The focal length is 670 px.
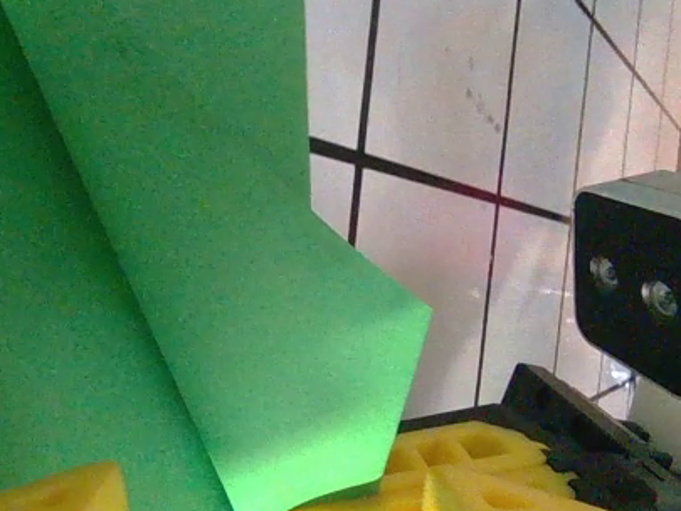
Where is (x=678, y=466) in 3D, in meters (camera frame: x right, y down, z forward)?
(0.080, 0.051, 0.169)

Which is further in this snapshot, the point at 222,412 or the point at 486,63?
the point at 486,63

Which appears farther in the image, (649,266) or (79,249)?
(649,266)

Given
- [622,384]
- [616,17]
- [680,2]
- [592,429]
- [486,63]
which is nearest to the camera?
[592,429]

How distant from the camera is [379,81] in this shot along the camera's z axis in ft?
0.590

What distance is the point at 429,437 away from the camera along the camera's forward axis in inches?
6.46

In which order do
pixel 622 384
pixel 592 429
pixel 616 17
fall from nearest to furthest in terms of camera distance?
1. pixel 592 429
2. pixel 616 17
3. pixel 622 384

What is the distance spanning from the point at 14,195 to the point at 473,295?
0.600 ft

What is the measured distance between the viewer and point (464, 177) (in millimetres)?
232

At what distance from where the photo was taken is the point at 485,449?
6.40 inches

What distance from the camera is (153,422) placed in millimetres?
121

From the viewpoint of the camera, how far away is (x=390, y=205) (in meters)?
0.192

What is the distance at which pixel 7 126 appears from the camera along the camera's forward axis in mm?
93

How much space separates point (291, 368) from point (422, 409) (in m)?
0.112

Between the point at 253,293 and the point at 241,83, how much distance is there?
46 mm

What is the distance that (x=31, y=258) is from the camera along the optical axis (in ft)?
0.323

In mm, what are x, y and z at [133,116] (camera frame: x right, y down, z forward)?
(-32, -22, 100)

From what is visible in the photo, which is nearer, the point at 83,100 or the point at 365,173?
the point at 83,100

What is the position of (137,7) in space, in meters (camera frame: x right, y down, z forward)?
(-0.035, -0.043, 0.111)

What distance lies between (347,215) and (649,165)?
1.292ft

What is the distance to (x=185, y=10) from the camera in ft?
0.393

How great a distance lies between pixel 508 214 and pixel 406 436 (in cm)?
13.1

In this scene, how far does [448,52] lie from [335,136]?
0.222ft
